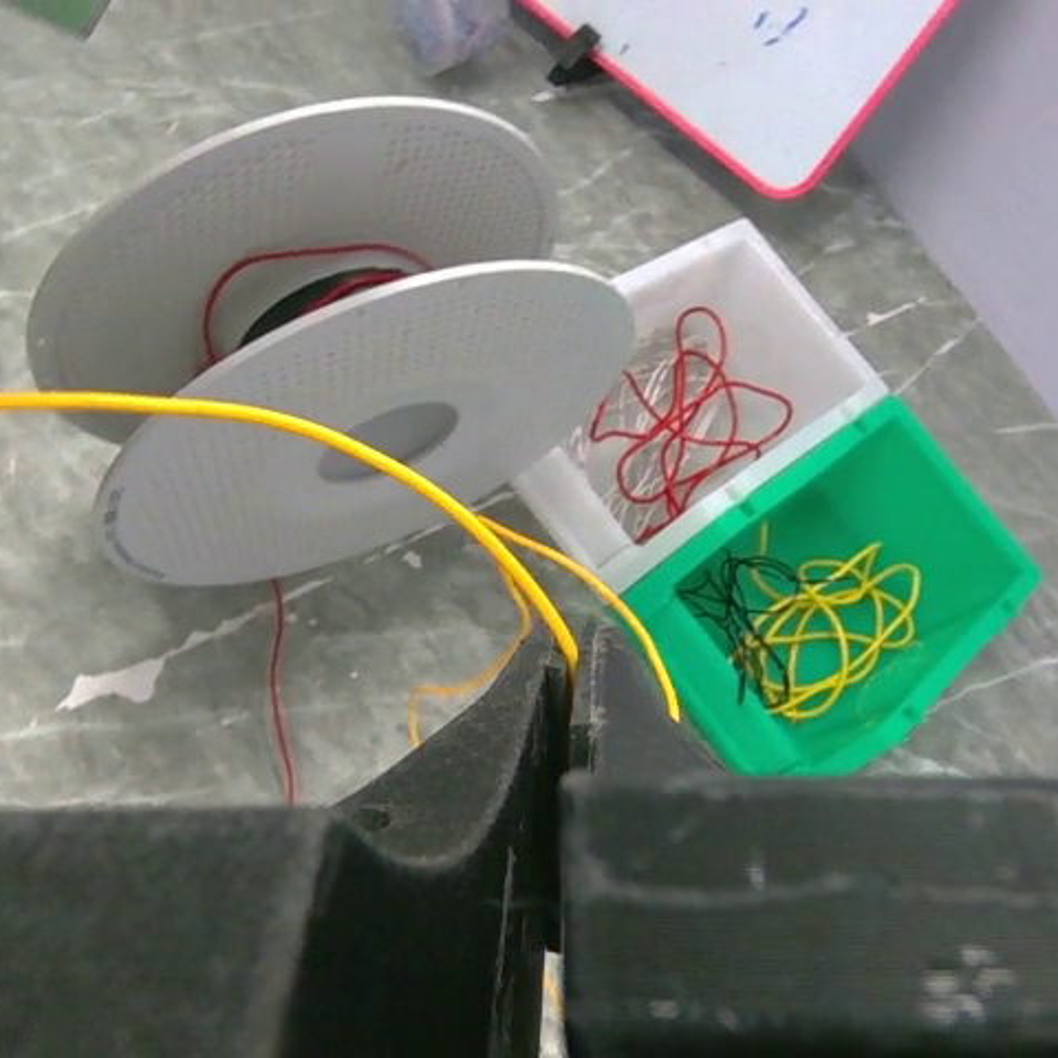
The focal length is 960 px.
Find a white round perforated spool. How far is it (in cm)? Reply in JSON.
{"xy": [411, 175], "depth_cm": 31.7}
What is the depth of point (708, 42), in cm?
57.1
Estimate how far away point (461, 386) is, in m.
0.329
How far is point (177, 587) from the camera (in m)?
0.397
